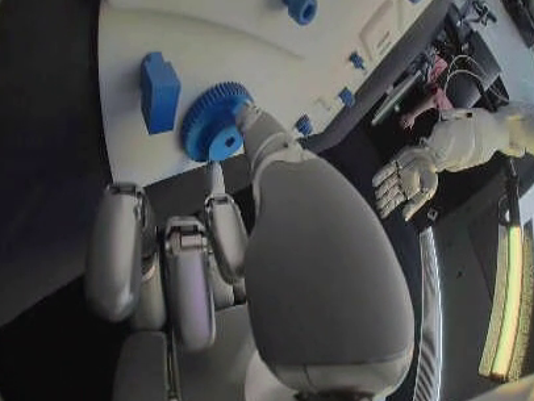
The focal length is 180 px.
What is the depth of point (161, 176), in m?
0.143
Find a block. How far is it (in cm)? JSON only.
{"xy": [161, 92], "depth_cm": 5.9}
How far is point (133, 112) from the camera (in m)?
0.080
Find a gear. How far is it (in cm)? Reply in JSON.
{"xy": [213, 120], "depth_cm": 11.7}
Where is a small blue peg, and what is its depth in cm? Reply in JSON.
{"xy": [300, 5], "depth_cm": 6.6}
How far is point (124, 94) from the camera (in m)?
0.068
